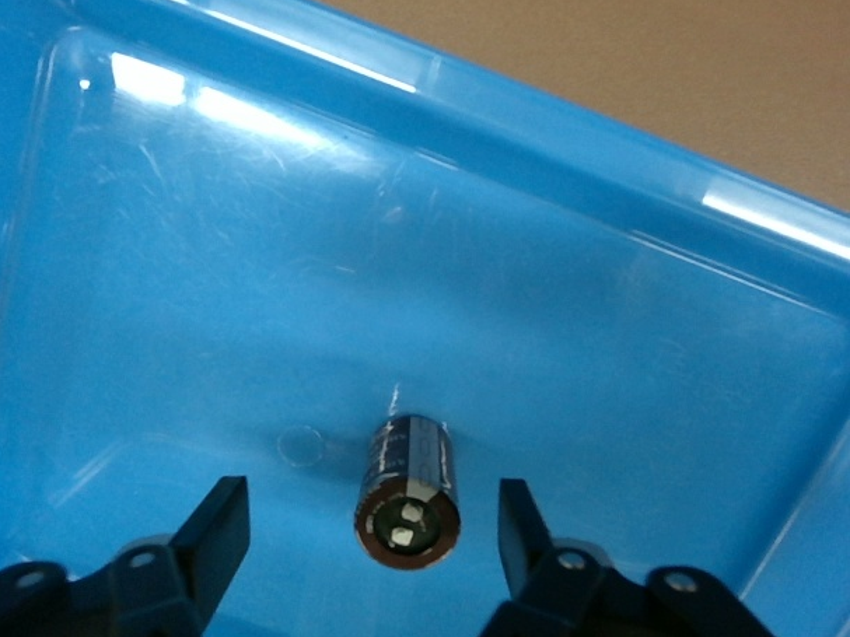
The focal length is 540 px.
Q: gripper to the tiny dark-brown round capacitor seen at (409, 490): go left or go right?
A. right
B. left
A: A. right
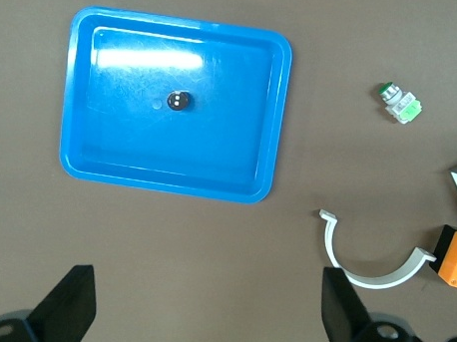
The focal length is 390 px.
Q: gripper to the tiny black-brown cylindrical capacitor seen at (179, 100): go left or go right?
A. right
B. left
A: B. left
